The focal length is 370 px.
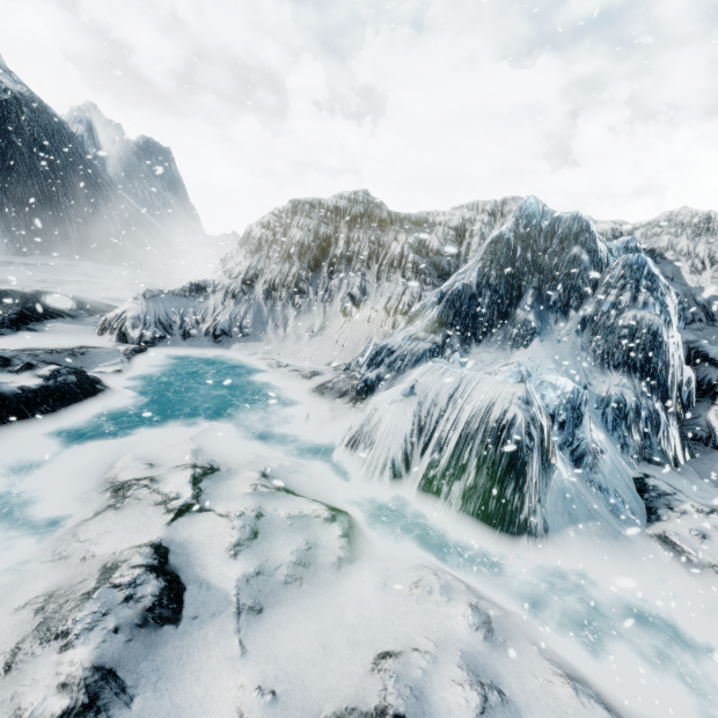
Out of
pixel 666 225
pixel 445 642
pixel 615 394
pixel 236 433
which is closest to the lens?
pixel 445 642

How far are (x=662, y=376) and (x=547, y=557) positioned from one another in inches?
210

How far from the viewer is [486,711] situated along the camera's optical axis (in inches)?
91.2

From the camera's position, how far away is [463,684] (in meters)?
2.46

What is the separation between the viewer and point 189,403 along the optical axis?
710 cm

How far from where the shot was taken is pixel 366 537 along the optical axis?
12.8 ft

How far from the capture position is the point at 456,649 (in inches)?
108

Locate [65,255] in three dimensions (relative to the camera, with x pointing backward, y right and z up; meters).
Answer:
(-23.77, -18.61, 6.58)

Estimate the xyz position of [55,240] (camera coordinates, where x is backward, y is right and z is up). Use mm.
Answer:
(-23659, -19166, 7493)

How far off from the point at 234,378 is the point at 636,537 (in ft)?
24.8

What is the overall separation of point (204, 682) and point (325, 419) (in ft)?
14.4

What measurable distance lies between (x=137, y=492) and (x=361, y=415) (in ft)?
10.3

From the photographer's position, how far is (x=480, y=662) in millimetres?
2652

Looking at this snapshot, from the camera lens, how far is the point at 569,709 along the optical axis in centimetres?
243

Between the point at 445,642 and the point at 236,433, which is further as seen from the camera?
the point at 236,433

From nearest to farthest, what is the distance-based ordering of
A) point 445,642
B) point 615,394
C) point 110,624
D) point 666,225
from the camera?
1. point 110,624
2. point 445,642
3. point 615,394
4. point 666,225

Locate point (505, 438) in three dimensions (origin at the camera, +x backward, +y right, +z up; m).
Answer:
(-4.56, 1.82, -0.98)

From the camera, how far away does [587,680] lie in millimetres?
2767

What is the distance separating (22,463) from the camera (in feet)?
15.0

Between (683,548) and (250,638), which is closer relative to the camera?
(250,638)

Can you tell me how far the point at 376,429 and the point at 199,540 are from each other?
2.77m

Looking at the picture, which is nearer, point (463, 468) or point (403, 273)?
point (463, 468)

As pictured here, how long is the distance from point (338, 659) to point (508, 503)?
8.30 feet
